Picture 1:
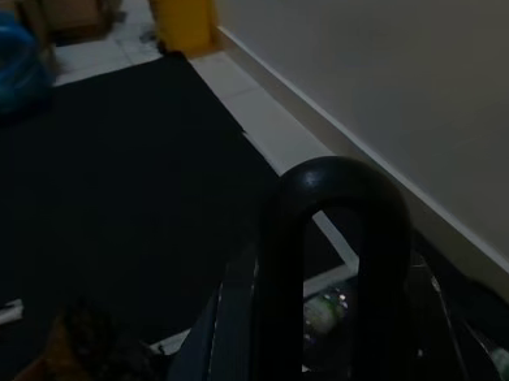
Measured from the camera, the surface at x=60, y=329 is 735 mm away.
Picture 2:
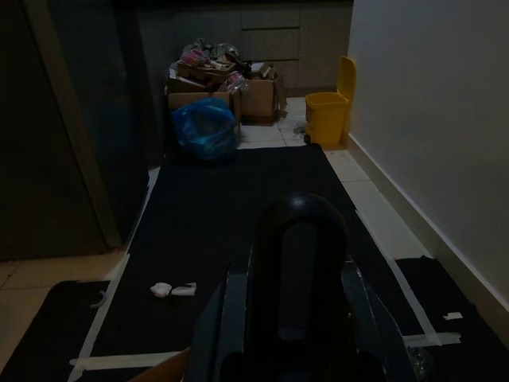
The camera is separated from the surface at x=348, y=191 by 1420 mm.
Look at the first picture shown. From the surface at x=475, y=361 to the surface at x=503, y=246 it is 895 mm.
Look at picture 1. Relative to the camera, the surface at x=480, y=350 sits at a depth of 77 mm.
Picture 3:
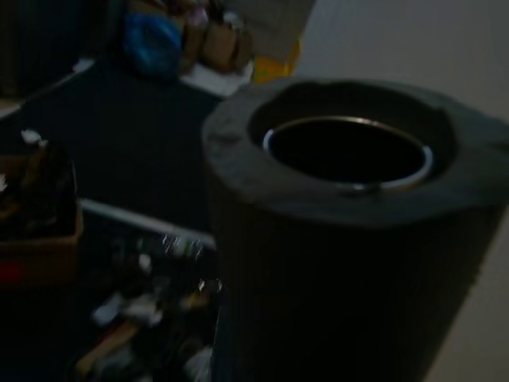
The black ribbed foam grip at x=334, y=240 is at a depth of 70 mm.
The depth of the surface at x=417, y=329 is 89 mm.
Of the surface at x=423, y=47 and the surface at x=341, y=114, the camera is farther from the surface at x=423, y=47.
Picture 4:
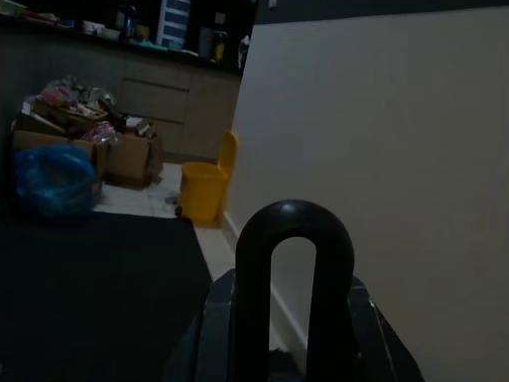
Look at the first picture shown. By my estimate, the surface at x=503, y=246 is 880 mm from the camera.
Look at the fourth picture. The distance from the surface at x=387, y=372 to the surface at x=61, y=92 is 2034 mm.
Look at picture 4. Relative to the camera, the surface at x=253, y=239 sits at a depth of 85 mm.
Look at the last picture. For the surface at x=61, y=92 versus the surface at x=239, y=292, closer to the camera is the surface at x=239, y=292.
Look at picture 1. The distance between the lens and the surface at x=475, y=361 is 76 mm.
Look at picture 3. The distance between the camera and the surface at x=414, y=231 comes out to 61 mm.
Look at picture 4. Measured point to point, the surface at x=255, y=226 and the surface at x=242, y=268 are 9 mm apart.
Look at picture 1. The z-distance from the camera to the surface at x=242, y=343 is 76 mm.
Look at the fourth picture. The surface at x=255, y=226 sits 86 mm from the camera.
